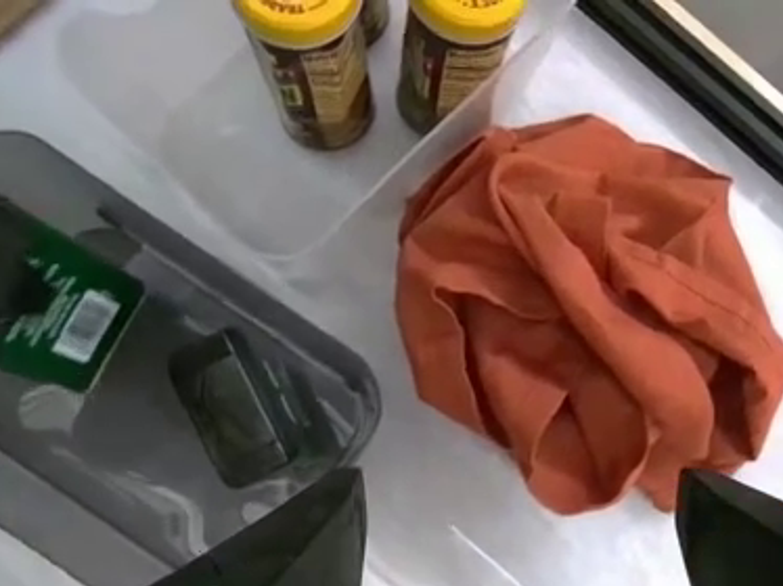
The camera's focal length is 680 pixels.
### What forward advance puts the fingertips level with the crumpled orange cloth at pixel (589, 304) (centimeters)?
18.1 centimeters

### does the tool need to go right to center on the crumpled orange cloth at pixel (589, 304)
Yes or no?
Yes

